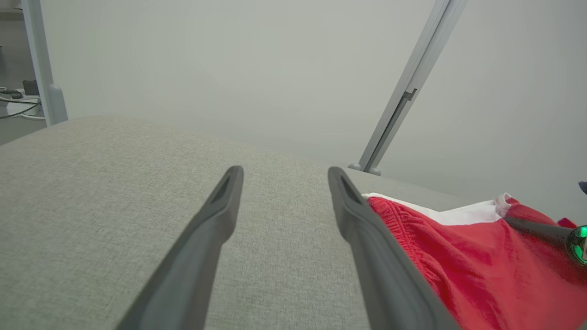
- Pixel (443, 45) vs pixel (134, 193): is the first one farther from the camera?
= Yes
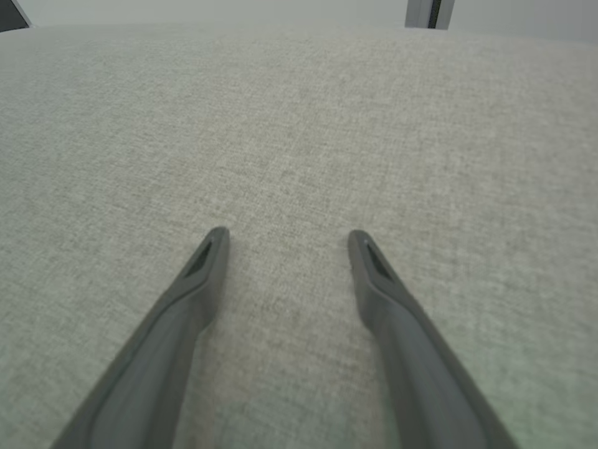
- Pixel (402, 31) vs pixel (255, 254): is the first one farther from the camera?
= Yes
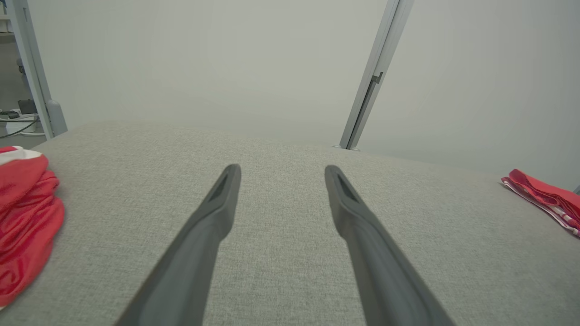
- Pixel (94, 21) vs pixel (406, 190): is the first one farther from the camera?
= Yes
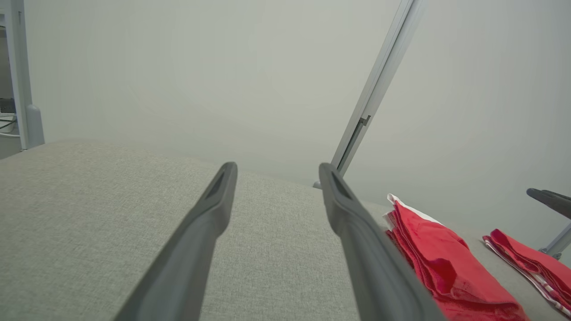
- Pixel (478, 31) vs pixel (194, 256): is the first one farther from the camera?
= Yes
